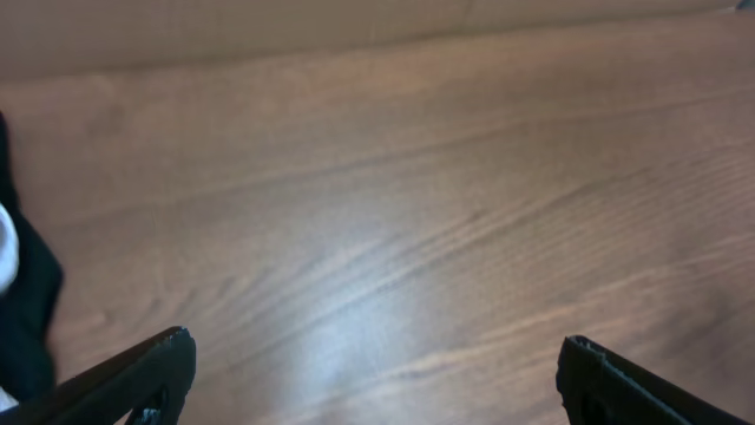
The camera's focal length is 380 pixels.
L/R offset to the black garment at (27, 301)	left: 27 centimeters
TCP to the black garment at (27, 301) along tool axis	16 centimeters
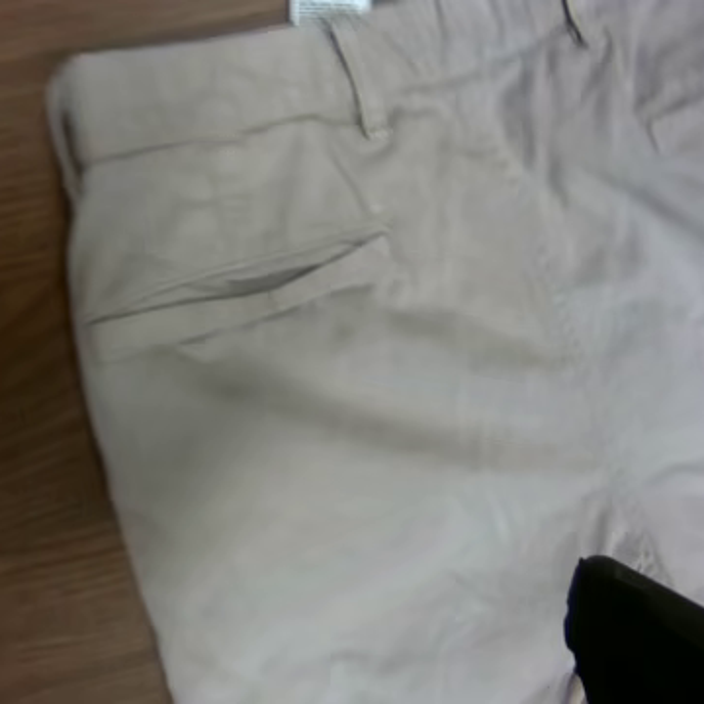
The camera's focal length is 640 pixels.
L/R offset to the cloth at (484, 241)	right: 10 centimeters
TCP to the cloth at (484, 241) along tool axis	23 centimeters
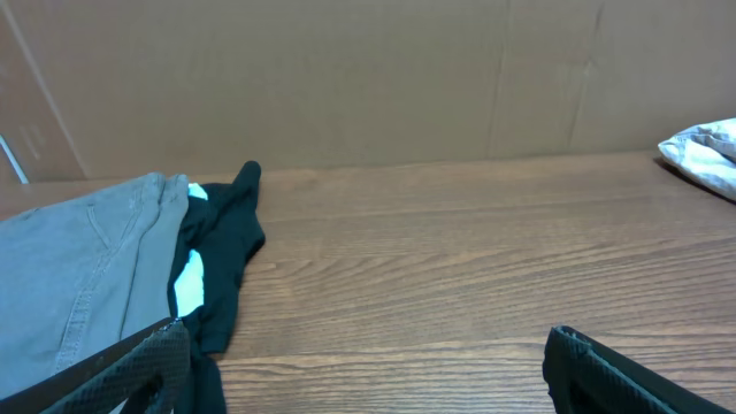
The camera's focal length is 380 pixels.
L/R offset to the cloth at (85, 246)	left: 28 centimeters
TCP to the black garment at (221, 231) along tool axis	28 centimeters
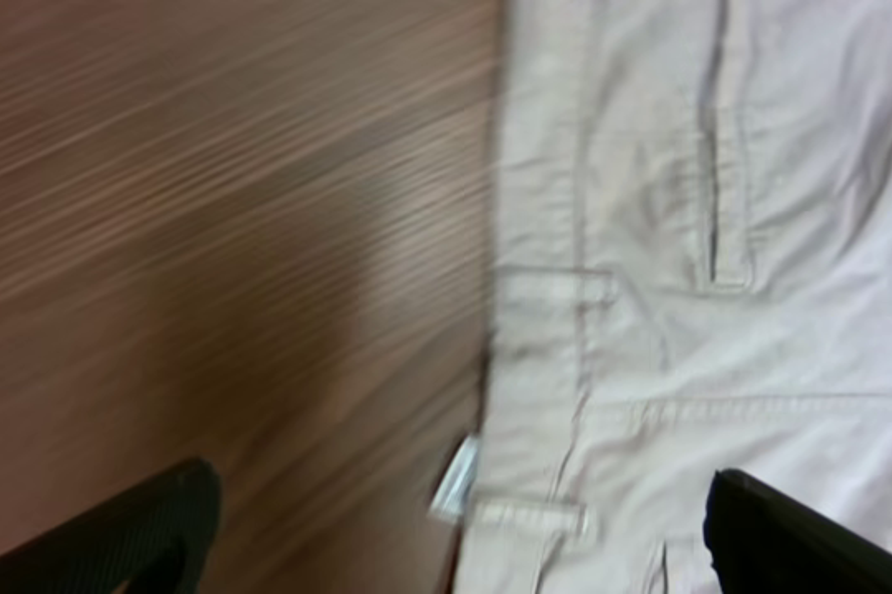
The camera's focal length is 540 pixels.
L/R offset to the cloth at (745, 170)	right: 14 centimeters
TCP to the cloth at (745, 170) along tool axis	19 centimeters
